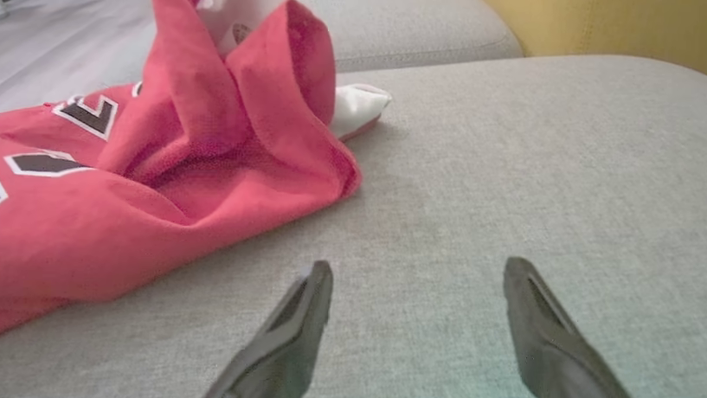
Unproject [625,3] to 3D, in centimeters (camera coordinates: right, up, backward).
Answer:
(29.1, 21.2, -43.9)

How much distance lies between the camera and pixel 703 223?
0.564 feet

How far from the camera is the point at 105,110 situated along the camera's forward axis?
0.780 ft

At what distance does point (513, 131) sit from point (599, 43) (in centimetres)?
32.0

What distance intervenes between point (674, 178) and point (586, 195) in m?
0.052

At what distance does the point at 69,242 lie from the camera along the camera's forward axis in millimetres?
156

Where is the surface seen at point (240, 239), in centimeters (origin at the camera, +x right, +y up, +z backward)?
(-4.7, -1.7, -18.7)

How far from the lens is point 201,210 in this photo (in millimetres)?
194

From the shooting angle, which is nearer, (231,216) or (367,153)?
(231,216)

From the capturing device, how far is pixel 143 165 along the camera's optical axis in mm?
203

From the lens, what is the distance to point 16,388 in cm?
15.1

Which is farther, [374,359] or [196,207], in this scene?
[196,207]

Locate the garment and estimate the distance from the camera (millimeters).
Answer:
(116, 188), 170 millimeters

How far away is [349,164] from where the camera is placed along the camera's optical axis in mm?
205

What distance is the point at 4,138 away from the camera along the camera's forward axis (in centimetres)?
21.9

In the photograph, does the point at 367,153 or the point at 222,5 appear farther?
the point at 367,153

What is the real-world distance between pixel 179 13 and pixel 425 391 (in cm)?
17.9

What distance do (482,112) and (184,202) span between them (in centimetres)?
18.4
